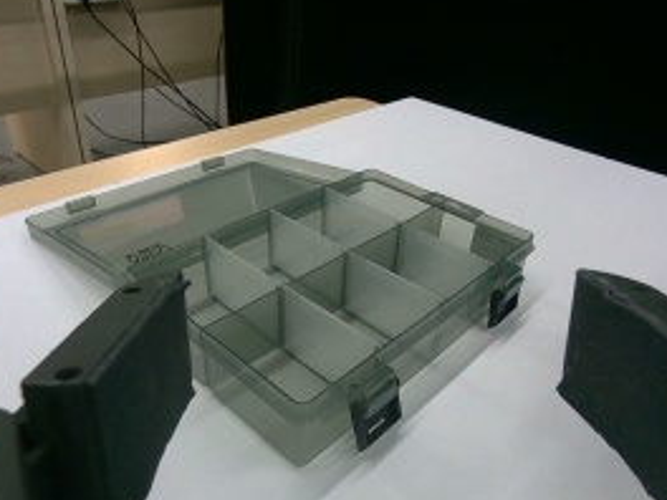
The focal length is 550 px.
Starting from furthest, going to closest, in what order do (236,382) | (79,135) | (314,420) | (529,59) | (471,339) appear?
(79,135) > (529,59) > (471,339) > (236,382) > (314,420)

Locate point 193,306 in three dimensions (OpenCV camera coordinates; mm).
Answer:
(-81, 33, 315)

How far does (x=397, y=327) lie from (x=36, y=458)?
0.240 metres

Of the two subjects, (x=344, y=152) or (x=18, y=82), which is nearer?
(x=344, y=152)

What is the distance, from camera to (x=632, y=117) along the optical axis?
0.933 m

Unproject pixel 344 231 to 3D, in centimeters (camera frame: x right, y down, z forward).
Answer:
(0.8, -1.2, 36.5)

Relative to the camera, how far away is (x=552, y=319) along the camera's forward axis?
12.90 inches

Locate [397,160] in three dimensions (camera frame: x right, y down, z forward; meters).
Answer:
(0.061, -0.084, 0.520)

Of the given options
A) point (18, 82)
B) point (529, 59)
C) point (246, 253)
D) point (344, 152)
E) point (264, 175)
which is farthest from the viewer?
point (18, 82)

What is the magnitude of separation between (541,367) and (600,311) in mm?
217

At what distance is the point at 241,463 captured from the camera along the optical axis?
229 millimetres

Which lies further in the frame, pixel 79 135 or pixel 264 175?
pixel 79 135

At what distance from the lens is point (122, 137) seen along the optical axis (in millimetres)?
2151

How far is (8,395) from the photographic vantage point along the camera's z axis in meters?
0.254

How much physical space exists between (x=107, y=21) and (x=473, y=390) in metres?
1.687

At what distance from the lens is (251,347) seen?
270mm

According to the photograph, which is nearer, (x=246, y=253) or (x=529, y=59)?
(x=246, y=253)

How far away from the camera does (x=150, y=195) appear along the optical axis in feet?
1.385

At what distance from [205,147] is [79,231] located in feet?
0.740

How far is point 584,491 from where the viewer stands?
22.7 centimetres

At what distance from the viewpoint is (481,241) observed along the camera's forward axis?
1.144 feet

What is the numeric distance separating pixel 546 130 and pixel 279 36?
75.6 cm

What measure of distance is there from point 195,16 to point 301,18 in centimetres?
57.7
